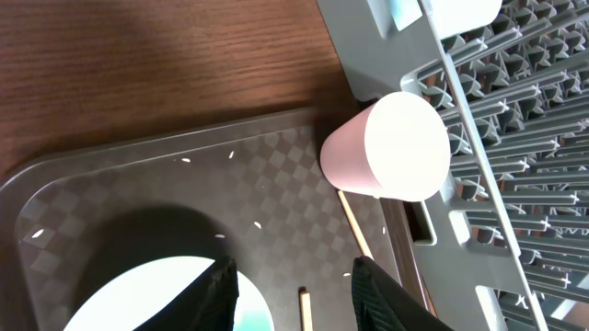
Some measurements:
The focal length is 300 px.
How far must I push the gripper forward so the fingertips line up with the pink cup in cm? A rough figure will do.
11
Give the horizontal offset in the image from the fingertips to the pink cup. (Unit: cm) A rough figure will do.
right: 6
